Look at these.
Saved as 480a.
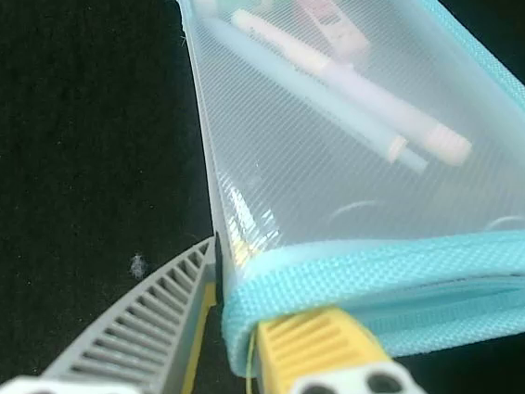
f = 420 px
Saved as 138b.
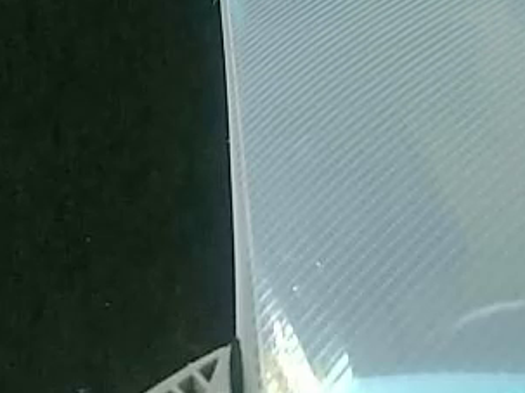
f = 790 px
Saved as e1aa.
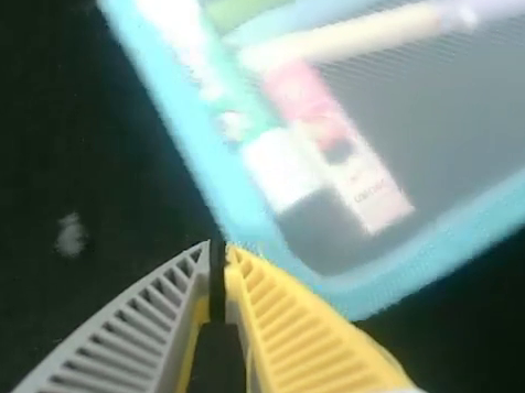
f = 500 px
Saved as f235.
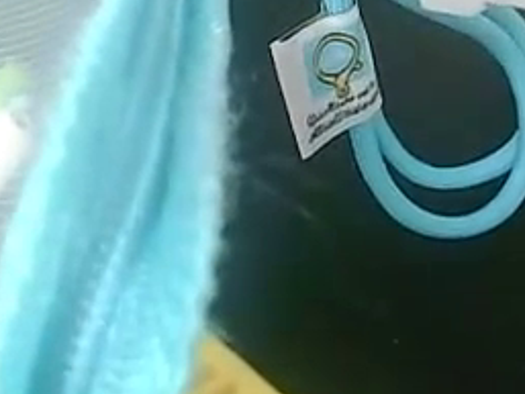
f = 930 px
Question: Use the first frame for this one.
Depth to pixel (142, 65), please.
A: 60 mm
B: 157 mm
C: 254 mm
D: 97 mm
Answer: C

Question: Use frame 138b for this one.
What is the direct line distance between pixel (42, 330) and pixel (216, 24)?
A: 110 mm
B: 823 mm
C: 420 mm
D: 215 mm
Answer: A

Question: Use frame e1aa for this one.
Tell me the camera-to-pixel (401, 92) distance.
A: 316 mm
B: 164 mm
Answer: B

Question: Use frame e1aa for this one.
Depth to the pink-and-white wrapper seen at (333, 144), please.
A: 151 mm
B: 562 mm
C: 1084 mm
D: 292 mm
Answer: A

